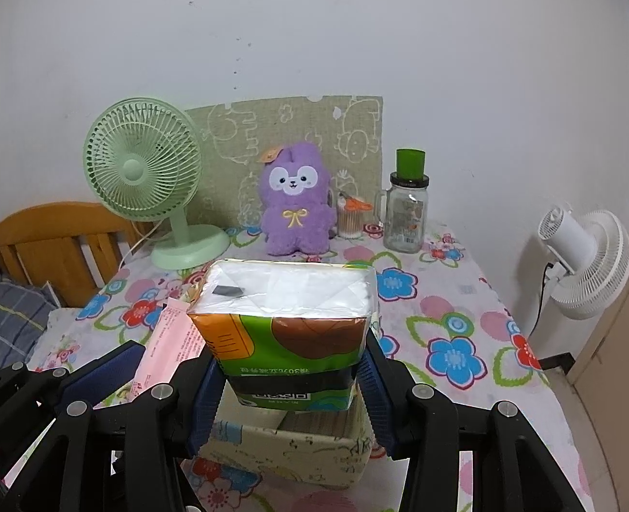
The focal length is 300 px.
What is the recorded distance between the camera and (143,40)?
447mm

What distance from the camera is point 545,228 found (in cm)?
54.5

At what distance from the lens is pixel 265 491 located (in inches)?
7.62

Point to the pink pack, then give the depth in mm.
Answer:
(171, 343), 127 mm

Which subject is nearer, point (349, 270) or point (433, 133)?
point (349, 270)

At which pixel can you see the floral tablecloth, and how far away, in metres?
(453,353), 0.324 metres

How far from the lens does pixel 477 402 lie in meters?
0.259

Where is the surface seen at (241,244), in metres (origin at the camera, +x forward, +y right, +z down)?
(0.596, -0.150, -0.024)

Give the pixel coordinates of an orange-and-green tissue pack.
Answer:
(289, 314)

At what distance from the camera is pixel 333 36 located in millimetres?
473

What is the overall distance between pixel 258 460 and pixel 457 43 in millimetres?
750

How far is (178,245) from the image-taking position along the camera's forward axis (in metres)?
0.556

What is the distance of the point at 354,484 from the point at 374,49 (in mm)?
671

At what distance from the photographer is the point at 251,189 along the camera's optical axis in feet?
2.082

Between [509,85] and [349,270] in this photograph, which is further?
[509,85]

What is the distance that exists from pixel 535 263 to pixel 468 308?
53.9 cm

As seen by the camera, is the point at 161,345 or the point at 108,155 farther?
the point at 108,155

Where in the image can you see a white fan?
(583, 261)

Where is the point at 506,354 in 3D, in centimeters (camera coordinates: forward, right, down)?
(30.9, 25.0, 12.5)

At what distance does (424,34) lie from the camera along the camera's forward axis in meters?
0.456

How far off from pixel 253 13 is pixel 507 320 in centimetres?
70.9
